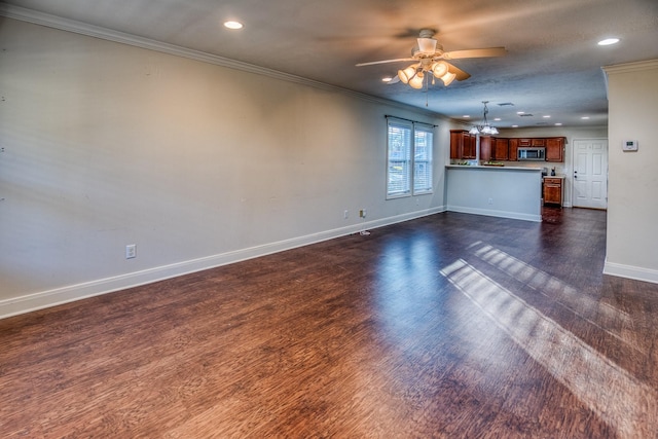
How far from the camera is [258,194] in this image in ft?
16.0

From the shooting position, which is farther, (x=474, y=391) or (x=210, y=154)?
(x=210, y=154)

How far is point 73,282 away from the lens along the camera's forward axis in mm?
3412

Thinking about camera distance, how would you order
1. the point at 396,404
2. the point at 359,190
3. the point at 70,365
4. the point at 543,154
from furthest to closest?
the point at 543,154
the point at 359,190
the point at 70,365
the point at 396,404

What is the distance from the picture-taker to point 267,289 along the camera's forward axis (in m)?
3.72

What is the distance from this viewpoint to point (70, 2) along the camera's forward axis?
2803 millimetres

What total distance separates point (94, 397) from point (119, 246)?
1983 mm

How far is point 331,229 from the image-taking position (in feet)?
19.9

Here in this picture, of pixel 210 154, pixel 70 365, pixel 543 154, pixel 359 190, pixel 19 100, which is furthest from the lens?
pixel 543 154

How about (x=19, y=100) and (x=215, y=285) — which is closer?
(x=19, y=100)

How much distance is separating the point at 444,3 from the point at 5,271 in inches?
162

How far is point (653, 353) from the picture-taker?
96.8 inches

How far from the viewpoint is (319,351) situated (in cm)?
250

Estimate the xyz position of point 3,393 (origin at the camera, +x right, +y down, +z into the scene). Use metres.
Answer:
(-1.82, 0.97, 2.04)

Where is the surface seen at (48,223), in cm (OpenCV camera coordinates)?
(-249, 4, 323)

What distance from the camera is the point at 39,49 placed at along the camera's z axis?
308cm

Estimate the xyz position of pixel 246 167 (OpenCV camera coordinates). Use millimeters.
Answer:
(-1067, -676, 4691)

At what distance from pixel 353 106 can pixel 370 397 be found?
5130mm

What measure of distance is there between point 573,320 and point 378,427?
7.05ft

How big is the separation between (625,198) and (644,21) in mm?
1962

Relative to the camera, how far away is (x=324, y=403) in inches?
76.6

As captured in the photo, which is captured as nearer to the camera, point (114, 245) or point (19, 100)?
point (19, 100)

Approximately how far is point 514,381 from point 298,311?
172 centimetres
